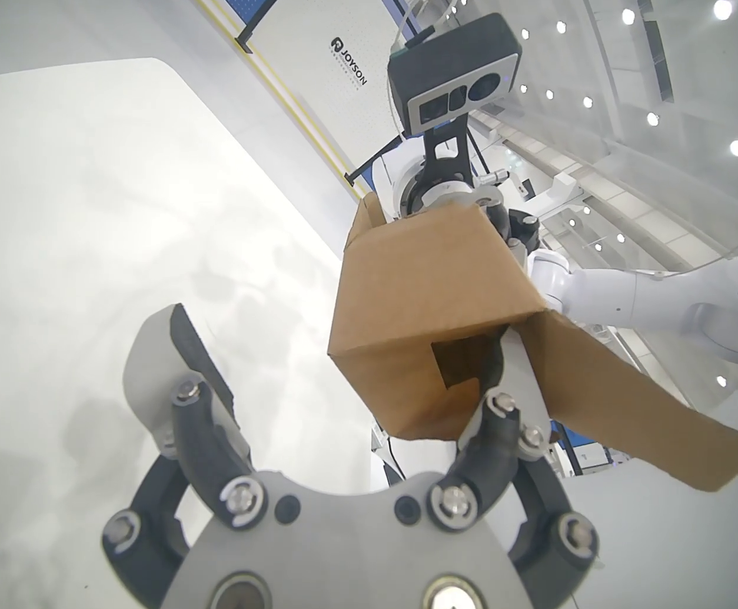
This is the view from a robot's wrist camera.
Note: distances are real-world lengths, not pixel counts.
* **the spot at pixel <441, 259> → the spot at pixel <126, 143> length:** 37.6 cm
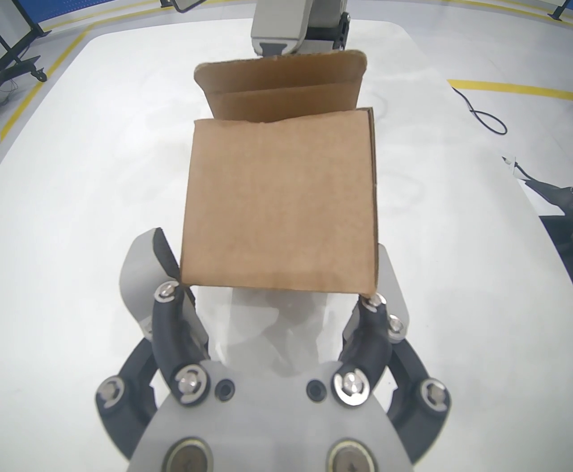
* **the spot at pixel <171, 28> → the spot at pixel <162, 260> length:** 50.1 cm
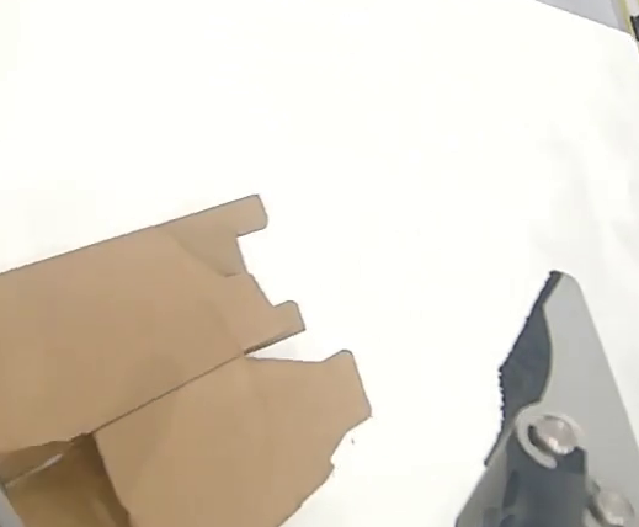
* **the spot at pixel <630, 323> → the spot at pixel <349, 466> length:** 51.7 cm
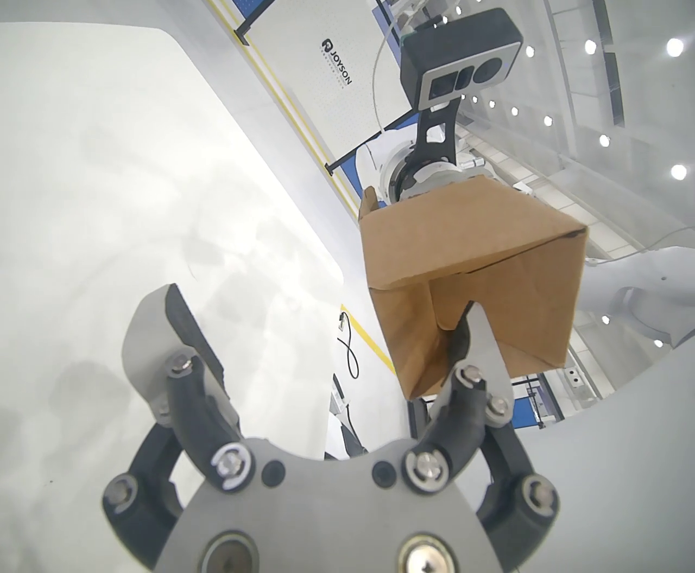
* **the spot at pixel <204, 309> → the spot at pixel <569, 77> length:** 602.1 cm
